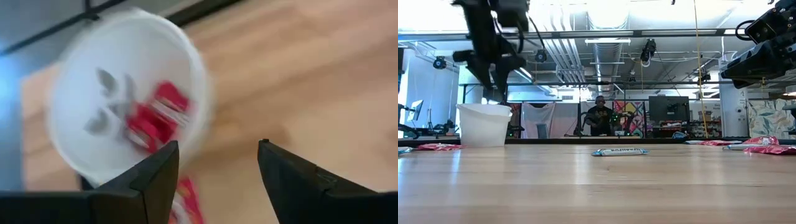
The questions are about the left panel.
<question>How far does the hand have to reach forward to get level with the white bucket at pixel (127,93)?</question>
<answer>about 15 cm</answer>
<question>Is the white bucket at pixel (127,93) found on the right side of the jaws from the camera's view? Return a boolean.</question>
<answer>false</answer>
